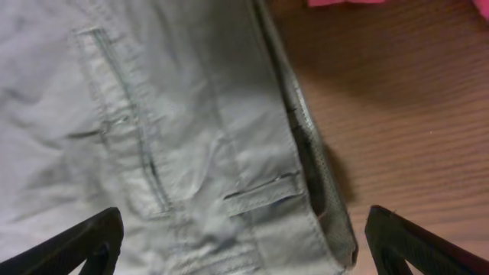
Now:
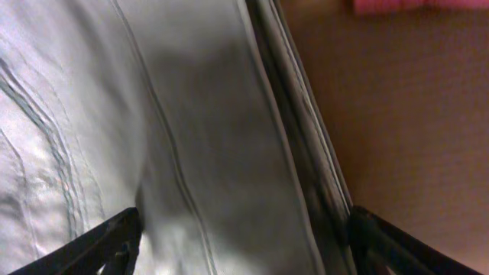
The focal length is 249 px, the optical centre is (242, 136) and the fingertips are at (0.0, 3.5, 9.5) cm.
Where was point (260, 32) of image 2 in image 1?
[259, 22]
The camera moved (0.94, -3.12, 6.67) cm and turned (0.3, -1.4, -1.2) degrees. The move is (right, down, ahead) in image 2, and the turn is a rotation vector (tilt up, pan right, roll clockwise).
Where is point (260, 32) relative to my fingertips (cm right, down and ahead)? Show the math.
Match in image 1: (259, 22)
Lens distortion: small
Corrected for the turn = (259, 22) rotated by (-0.3, 1.4, 1.2) degrees = (267, 24)
Shift in y = 24 - 32 = -8 px, too small to triangulate
Depth: about 8.7 cm
Right of the camera = (x - centre x) * depth / focal length = (260 - 242) * 8.7 / 249 = 0.6 cm
Down from the camera = (y - centre y) * depth / focal length = (32 - 136) * 8.7 / 249 = -3.6 cm
Offset = (right, down, depth) - fingertips = (0.6, -3.6, 8.7) - (0.0, 3.5, 9.5) = (0.6, -7.1, -0.8) cm
Would the fingertips close on that exact spot? no
